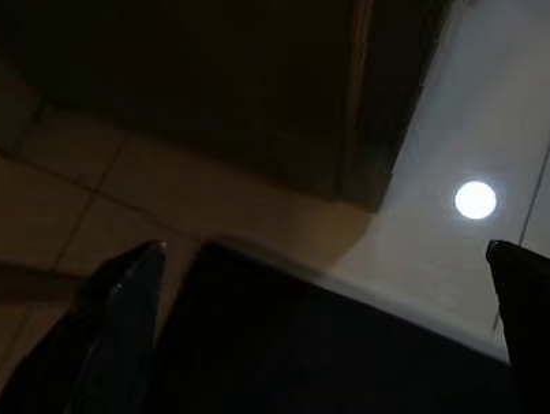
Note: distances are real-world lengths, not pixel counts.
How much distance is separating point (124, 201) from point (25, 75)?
0.23 meters

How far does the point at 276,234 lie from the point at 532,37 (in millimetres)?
506

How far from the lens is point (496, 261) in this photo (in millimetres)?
108

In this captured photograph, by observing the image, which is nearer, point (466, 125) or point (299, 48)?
point (299, 48)

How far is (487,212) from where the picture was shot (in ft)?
2.51

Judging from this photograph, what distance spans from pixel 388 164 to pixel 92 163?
49.3 cm

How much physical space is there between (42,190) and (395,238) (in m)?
0.53

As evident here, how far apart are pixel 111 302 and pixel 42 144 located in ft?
2.83

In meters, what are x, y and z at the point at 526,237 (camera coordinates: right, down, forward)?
(0.345, 0.041, 0.750)

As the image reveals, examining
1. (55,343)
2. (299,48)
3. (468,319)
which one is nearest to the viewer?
(55,343)

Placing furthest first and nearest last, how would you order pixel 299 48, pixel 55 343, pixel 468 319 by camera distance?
pixel 468 319
pixel 299 48
pixel 55 343

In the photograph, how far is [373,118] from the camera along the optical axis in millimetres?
481

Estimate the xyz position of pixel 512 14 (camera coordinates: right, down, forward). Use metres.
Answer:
(0.379, -0.306, 0.862)

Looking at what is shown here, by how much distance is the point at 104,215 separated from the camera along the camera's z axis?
83.3cm

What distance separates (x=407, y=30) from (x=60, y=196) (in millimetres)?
647

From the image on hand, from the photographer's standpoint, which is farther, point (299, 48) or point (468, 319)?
point (468, 319)

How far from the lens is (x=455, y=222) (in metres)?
0.76

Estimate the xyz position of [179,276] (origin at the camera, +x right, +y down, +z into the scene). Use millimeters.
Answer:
(-133, 98, 793)

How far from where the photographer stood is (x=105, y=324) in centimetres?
8.4

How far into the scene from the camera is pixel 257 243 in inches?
31.18

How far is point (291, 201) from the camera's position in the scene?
80.4 cm

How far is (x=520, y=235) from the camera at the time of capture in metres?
0.75
